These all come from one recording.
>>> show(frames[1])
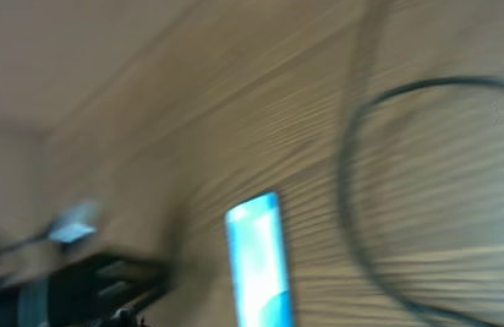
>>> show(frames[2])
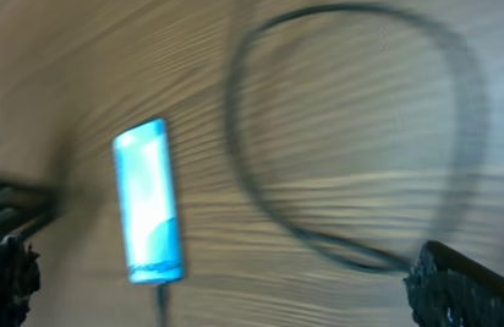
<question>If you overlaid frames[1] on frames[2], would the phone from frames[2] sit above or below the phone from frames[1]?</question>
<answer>above</answer>
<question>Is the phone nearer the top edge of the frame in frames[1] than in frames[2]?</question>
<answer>no</answer>
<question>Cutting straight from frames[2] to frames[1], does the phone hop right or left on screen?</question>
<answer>right</answer>
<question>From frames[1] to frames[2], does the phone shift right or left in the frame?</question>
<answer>left</answer>
